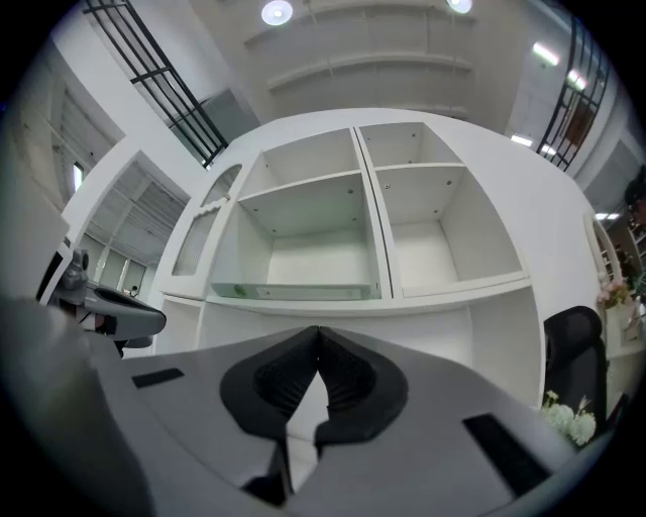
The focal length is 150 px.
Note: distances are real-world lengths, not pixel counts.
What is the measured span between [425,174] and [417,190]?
5.9 centimetres

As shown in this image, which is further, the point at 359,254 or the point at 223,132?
the point at 223,132

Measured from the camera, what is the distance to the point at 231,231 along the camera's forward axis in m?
0.421

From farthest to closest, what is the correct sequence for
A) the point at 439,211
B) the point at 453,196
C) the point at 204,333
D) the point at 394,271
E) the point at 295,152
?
the point at 295,152 → the point at 439,211 → the point at 453,196 → the point at 204,333 → the point at 394,271

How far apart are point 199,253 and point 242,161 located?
462 mm

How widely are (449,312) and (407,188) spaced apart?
391 mm

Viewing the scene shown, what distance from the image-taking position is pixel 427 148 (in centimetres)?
45.0

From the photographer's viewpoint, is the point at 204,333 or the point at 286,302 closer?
the point at 286,302

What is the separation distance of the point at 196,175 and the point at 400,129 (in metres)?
2.203

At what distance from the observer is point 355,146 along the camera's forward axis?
1.362 feet

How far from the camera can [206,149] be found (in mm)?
1719

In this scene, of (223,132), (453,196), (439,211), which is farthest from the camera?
(223,132)

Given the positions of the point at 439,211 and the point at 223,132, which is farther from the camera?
the point at 223,132

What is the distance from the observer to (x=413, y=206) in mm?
441

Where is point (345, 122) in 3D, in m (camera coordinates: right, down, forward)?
(0.203, -1.144, 1.066)

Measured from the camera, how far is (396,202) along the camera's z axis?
1.426 feet

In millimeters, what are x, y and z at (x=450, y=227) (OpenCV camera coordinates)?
(429, -92, 418)

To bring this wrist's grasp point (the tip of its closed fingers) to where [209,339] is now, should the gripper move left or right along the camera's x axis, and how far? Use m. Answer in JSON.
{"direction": "left", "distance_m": 0.274}

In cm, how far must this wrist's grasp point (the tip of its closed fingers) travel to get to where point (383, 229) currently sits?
22.8

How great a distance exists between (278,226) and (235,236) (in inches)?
6.91

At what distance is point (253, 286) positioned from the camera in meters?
0.259

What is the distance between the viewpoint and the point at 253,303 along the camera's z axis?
0.274 meters

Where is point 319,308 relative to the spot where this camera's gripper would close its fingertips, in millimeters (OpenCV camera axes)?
(2, 34, 133)

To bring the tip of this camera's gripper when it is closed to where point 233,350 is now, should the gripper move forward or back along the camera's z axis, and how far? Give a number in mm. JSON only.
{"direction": "back", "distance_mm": 39}

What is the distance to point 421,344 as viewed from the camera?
357 mm

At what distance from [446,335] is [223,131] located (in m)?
3.686

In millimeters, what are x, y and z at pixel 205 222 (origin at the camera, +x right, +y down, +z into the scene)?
(-413, -115, 457)
